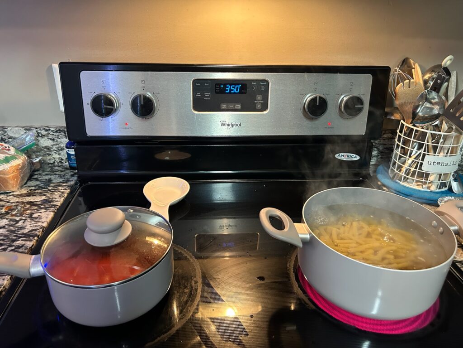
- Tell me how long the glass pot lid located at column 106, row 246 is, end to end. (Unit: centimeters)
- Based on the photo, the length of the glass pot lid located at column 106, row 246 is estimated at 20.5 cm.
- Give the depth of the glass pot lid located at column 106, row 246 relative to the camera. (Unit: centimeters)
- The range from the camera to the glass pot lid located at column 106, row 246 is 75.2 cm.
